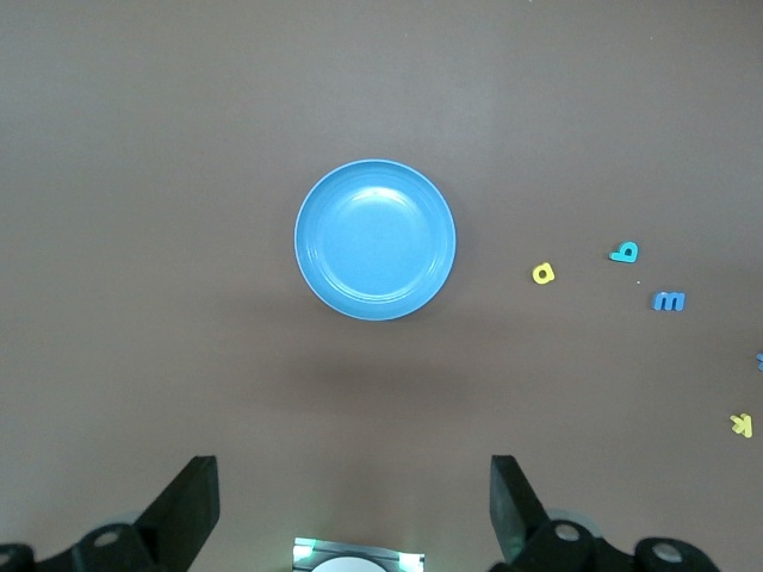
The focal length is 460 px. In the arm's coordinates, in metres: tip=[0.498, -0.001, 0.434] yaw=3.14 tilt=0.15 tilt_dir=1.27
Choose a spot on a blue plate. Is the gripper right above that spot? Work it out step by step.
Blue plate: pixel (374, 232)
Where the gripper would land: (391, 260)
Offset right in the image ≈ -0.021 m
Offset up in the image ≈ 0.036 m
Image right, in the arm's axes = (cos(yaw), sin(yaw)) = (cos(3.14), sin(3.14)) = (-1.000, 0.002)
Image up, in the arm's axes = (-sin(yaw), cos(yaw)) = (-0.002, -1.000)
Move = offset right × image right + offset up × image up = -0.021 × (-1.000, 0.002) + 0.036 × (-0.002, -1.000) = (0.021, -0.036) m
Target = tip + move = (0.498, -0.001) + (0.021, -0.036) = (0.519, -0.037) m
Length of the move = √(0.021² + (-0.036)²) = 0.042 m
Lined up (within 0.02 m)? 0.042 ≥ 0.02, so no
